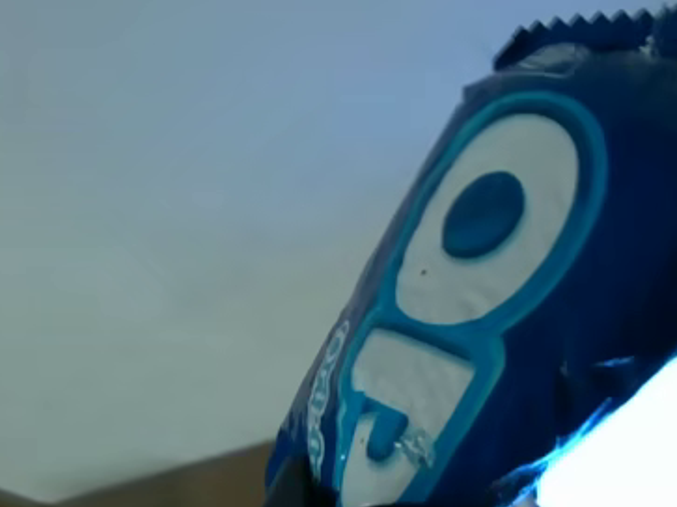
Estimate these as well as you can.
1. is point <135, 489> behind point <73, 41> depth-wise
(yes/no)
Yes.
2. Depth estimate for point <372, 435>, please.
0.076 metres.
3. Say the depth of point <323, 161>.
0.237 metres.
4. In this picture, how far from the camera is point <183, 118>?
0.234 metres.
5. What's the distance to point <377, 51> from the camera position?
0.198 metres.
